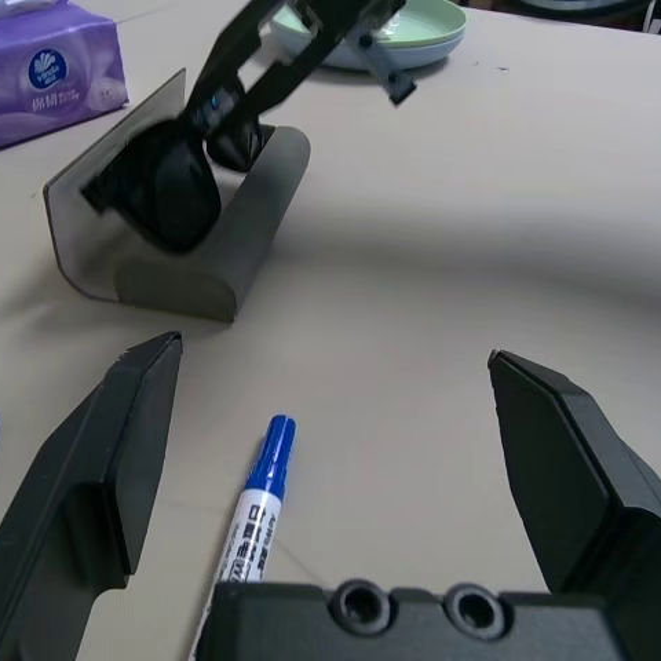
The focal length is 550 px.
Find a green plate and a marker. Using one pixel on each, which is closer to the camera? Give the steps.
Green plate: pixel (424, 21), depth ~ 56.4 cm
Marker: pixel (244, 551), depth ~ 16.4 cm
Compare the depths: 16.4 < 56.4
Answer: marker
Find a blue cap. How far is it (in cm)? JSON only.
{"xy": [269, 471], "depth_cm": 18.6}
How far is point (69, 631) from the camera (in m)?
0.08
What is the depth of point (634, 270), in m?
0.29
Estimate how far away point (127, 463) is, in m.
0.09
